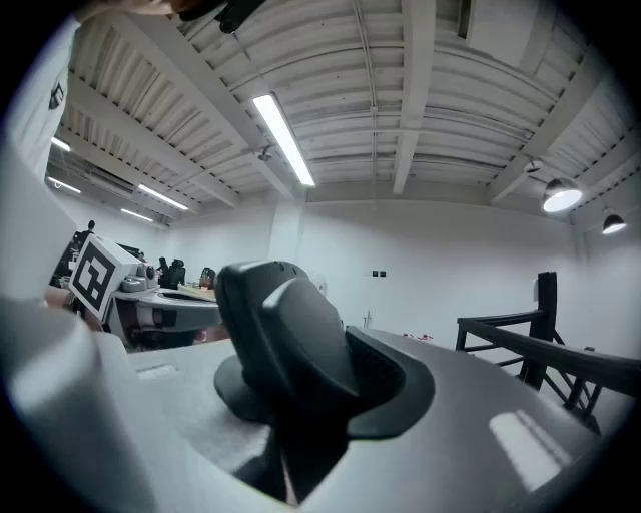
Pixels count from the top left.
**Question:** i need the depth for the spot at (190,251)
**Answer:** That's 330.9 cm.

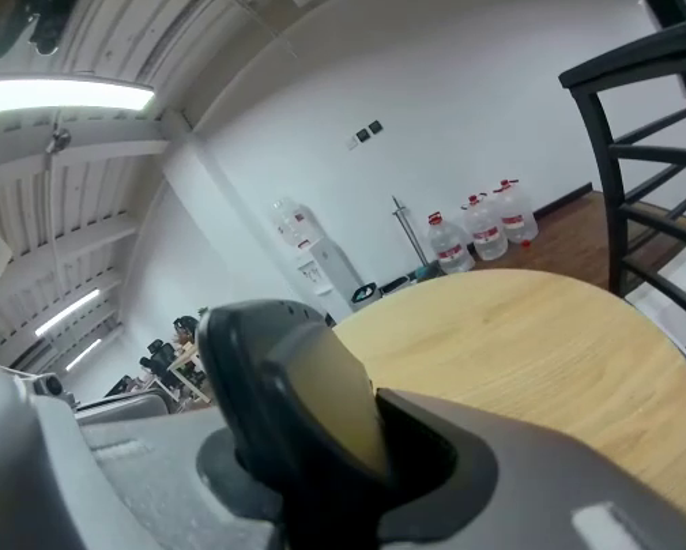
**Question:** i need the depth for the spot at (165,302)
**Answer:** That's 278.1 cm.

